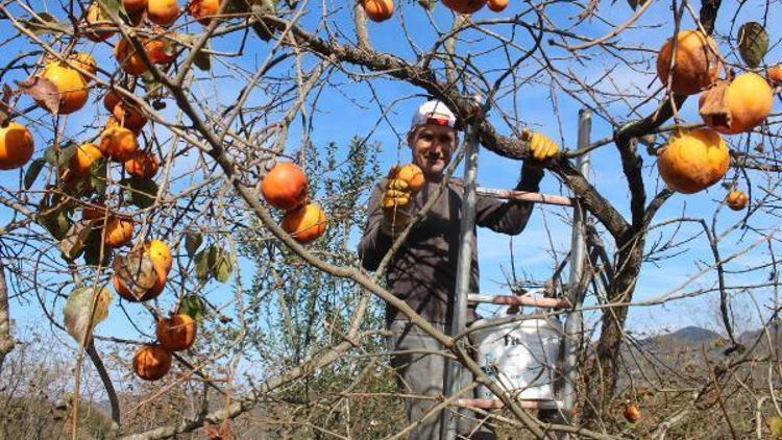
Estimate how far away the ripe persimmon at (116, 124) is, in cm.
150.2
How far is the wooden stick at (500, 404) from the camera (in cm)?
257.7
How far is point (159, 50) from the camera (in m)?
1.444
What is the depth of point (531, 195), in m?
2.797
